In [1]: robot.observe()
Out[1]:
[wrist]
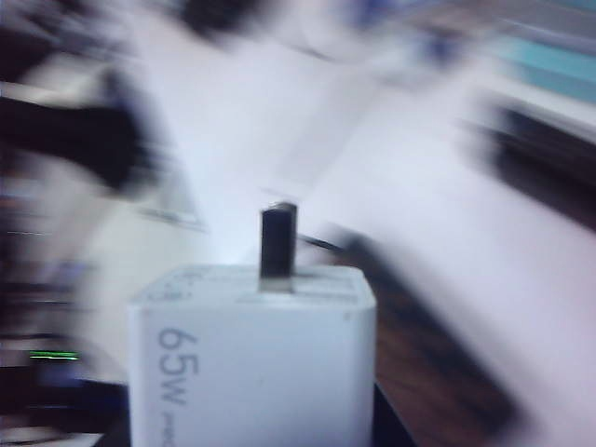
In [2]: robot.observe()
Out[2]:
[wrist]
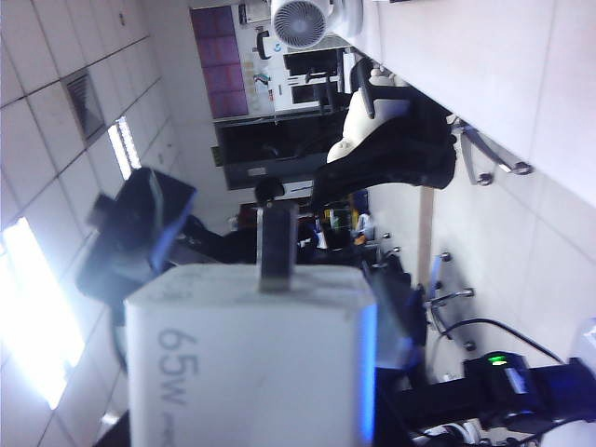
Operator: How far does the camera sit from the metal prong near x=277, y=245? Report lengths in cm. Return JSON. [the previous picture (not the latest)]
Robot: {"answer_cm": 8.7}
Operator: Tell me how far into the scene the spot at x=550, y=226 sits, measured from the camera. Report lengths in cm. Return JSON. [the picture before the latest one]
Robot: {"answer_cm": 29.9}
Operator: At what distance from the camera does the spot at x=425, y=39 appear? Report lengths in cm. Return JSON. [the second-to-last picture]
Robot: {"answer_cm": 43.3}
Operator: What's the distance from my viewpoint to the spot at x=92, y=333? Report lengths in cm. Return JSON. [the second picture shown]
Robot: {"answer_cm": 367.9}
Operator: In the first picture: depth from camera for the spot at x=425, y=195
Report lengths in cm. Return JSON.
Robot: {"answer_cm": 37.5}
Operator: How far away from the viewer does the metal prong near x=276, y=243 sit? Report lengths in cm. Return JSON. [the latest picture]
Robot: {"answer_cm": 8.6}
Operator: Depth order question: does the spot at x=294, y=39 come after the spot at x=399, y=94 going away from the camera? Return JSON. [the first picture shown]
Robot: {"answer": true}
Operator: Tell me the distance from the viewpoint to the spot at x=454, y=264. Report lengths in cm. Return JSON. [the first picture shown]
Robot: {"answer_cm": 33.5}
